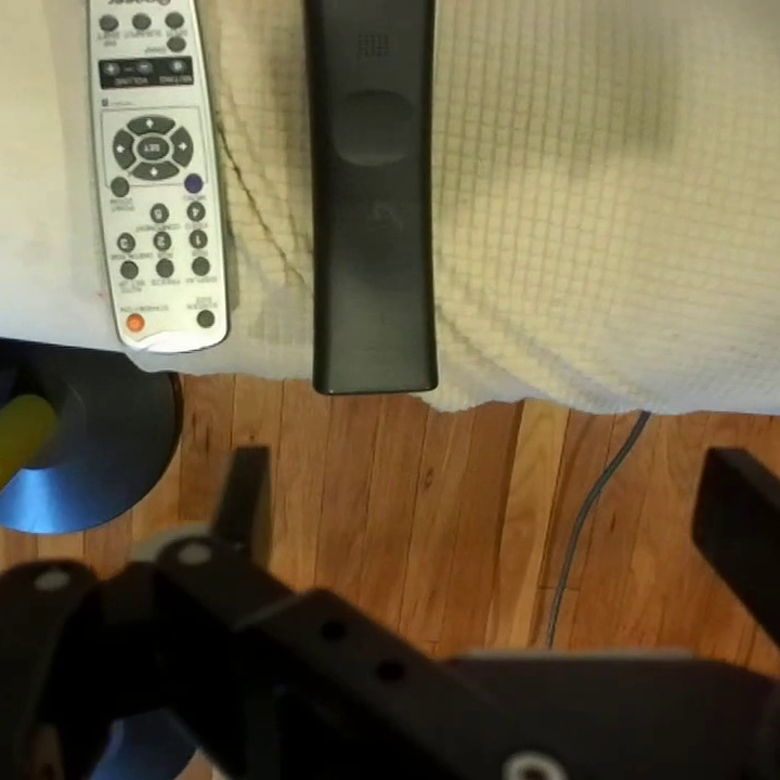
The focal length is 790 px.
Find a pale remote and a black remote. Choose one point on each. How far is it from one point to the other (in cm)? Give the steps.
Pale remote: pixel (159, 196), depth: about 31.1 cm
Black remote: pixel (376, 272), depth: about 32.2 cm
Difference across the image: about 9.0 cm
Depth difference = 32.2 - 31.1 = 1.1 cm
Straight-line distance = sqrt(difference across the image^2 + depth difference^2) = sqrt(9.0^2 + 1.1^2) = 9.1 cm
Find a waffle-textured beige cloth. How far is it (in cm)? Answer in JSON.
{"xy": [715, 218], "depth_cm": 34.4}
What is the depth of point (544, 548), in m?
1.113
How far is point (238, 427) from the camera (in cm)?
103.6
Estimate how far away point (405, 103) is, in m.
0.307
